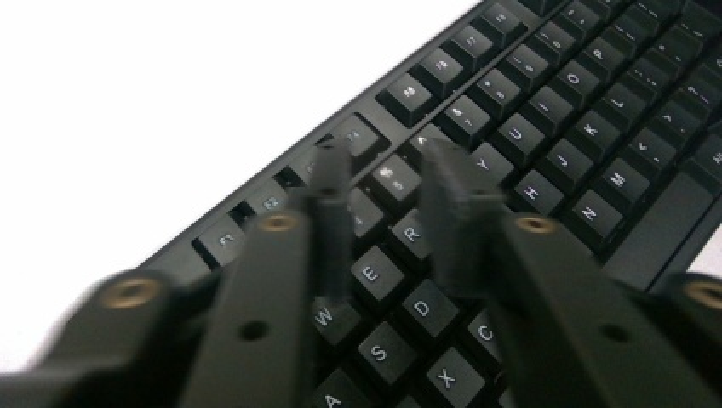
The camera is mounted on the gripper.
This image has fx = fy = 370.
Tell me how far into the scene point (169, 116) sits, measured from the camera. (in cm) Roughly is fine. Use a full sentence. The estimated depth of point (169, 116) from the camera is 16 centimetres.
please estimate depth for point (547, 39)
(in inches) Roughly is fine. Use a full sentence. From the lens, point (547, 39) is about 6 inches away.
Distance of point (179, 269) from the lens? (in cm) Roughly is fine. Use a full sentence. Measured from the camera, point (179, 269) is 12 centimetres away.
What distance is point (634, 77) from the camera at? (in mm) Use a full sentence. The depth of point (634, 77) is 149 millimetres.
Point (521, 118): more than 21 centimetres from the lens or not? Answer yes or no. No
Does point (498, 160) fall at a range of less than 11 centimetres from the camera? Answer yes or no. No
